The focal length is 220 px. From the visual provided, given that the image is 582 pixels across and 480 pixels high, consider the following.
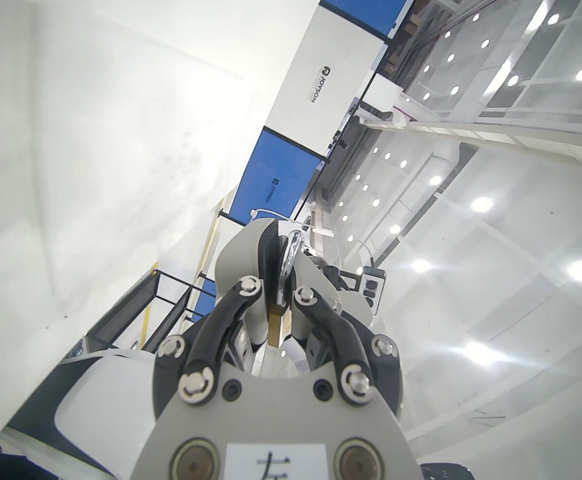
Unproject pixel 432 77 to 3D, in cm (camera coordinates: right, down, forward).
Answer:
(329.0, -359.1, 448.5)

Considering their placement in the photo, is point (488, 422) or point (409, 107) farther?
point (409, 107)

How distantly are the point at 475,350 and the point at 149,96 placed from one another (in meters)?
3.755

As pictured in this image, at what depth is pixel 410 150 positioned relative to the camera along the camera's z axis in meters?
4.830

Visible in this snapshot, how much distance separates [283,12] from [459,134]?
177.86 inches

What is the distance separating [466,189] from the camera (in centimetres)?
323.8

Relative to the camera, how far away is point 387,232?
478.6cm

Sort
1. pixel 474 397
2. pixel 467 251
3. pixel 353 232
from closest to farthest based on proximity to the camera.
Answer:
pixel 474 397, pixel 467 251, pixel 353 232

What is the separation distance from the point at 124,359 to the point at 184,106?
47.3cm

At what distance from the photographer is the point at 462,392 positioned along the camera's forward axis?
2540 mm

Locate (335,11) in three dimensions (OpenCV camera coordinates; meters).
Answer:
(0.530, -2.322, 2.041)

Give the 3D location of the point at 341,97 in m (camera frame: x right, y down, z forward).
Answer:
(0.659, -1.611, 2.383)

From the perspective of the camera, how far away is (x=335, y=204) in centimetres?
720.5

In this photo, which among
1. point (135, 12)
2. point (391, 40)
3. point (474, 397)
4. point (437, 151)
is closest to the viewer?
point (135, 12)

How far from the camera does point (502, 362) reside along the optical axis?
2.251 metres

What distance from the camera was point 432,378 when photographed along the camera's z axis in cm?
293.6

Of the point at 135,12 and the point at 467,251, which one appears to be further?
the point at 467,251

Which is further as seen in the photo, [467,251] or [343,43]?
[467,251]

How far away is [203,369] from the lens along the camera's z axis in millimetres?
63

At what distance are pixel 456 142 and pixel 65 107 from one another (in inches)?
202.34

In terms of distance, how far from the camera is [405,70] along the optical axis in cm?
531.9

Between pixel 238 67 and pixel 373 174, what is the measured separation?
637.9 cm

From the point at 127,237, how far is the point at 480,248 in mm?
3886
